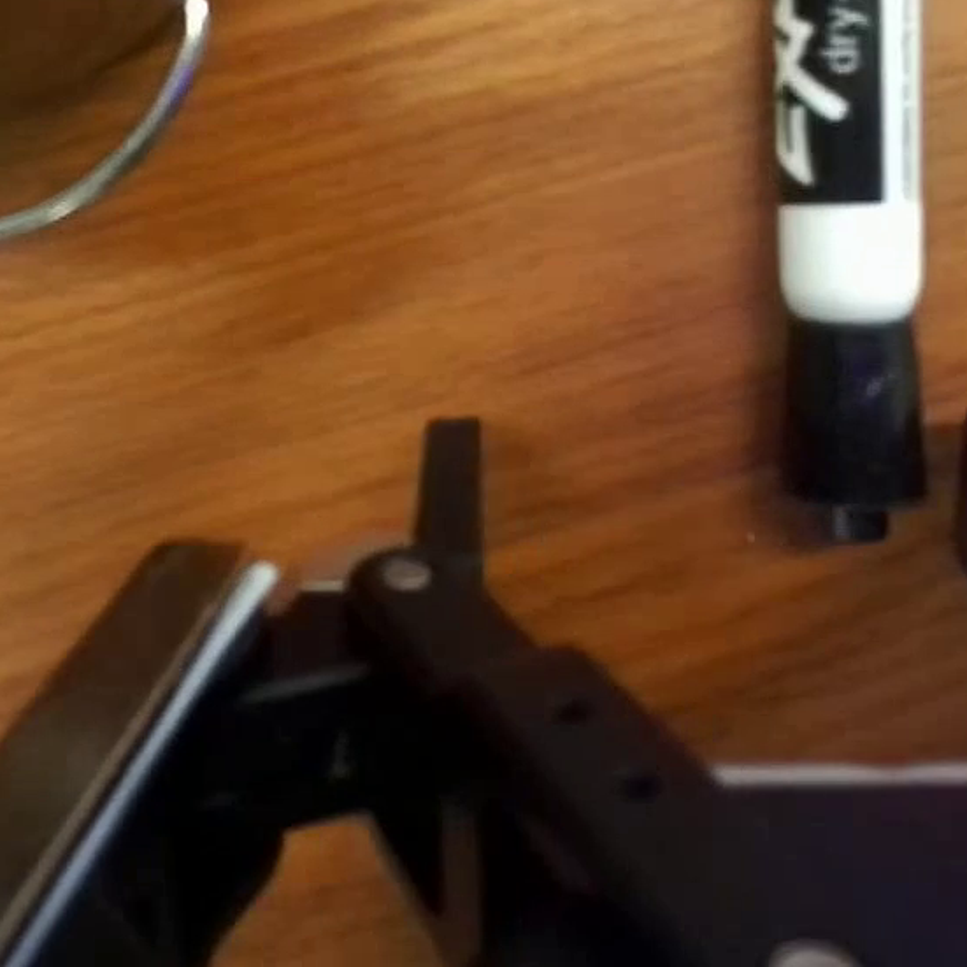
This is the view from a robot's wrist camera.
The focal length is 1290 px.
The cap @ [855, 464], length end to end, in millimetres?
Roughly 31 millimetres
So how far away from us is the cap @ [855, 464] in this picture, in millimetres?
Roughly 170 millimetres
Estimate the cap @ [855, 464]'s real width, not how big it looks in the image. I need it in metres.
Roughly 0.018 metres
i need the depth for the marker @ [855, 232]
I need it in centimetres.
Roughly 16.5 centimetres
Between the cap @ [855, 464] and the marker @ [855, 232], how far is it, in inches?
Roughly 1.2 inches
